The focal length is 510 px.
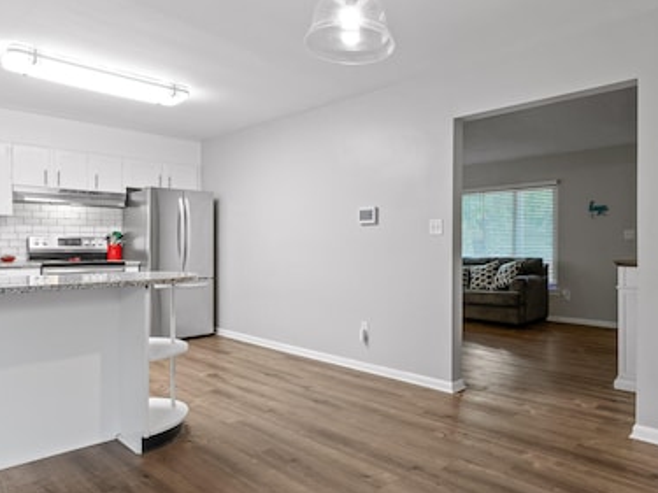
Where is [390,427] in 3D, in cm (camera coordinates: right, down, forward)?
(38, 108, 298)

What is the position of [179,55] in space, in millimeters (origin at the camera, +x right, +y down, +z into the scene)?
(-1010, -1317, 3632)

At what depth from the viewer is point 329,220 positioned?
4665 millimetres

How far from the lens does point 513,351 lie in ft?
16.5

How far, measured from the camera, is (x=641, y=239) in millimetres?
2715

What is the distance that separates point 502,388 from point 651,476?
1.51 meters

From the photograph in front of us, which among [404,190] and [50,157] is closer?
[404,190]

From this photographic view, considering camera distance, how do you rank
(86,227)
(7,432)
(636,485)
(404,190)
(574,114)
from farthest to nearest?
(86,227)
(574,114)
(404,190)
(7,432)
(636,485)

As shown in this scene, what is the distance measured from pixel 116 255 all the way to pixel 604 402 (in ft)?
16.4

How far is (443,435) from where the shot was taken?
2819 millimetres

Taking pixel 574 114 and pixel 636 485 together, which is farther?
pixel 574 114

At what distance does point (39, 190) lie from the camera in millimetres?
5333

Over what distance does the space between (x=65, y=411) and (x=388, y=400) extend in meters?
1.94

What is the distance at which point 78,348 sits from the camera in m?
2.79

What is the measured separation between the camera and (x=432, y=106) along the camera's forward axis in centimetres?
380

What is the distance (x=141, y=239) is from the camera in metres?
5.70

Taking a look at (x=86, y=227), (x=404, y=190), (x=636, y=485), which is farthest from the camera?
(x=86, y=227)

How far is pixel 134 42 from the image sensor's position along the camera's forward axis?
343 centimetres

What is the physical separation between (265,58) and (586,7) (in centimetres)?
208

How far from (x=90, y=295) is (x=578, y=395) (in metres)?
3.25

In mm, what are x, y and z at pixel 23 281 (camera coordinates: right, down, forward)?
(-1485, 176, 2633)

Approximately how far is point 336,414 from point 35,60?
3.05 m

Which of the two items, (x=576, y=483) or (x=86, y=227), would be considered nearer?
(x=576, y=483)
